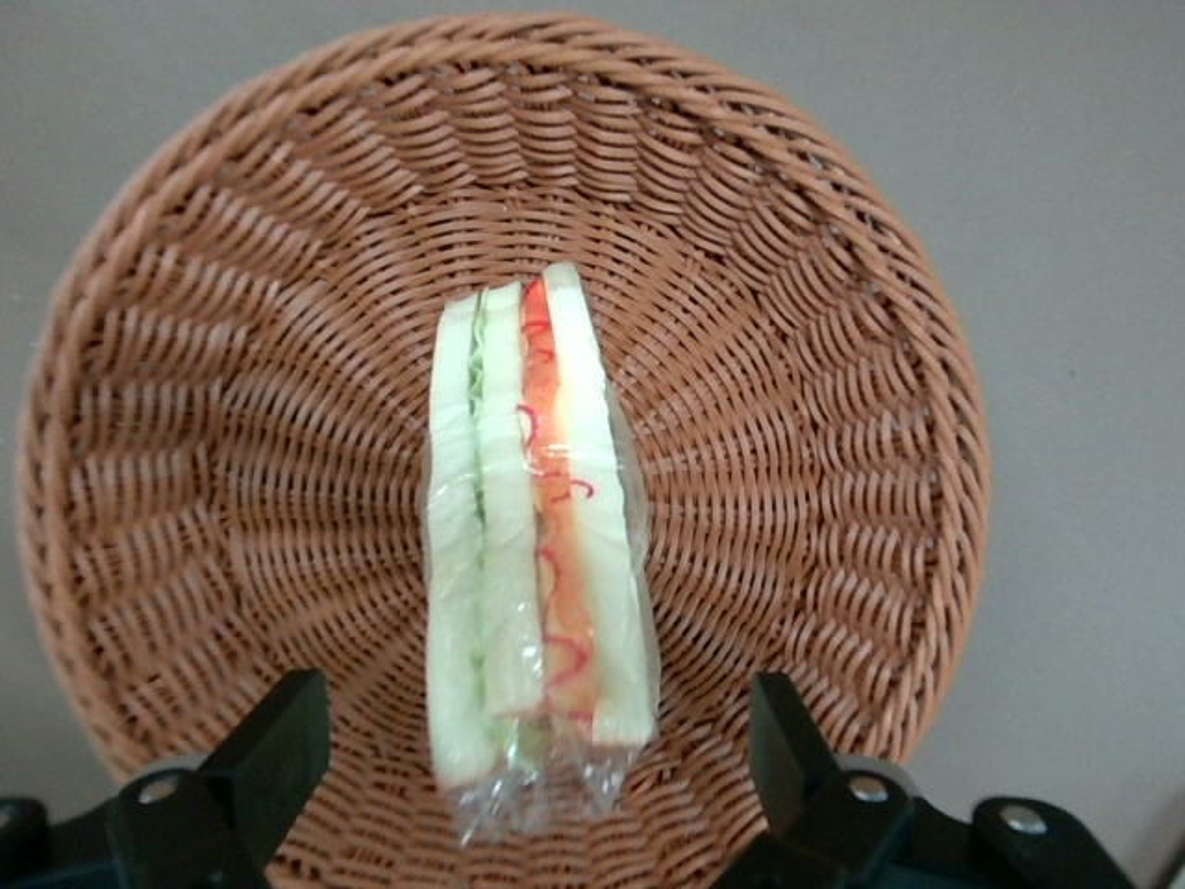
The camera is 27 cm above the table.
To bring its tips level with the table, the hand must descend 11 cm.
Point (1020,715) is 0 cm above the table.
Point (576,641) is 12 cm above the table.
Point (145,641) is 4 cm above the table.
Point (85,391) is 5 cm above the table.
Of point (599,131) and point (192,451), point (599,131) is higher.
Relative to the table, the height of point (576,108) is 4 cm.
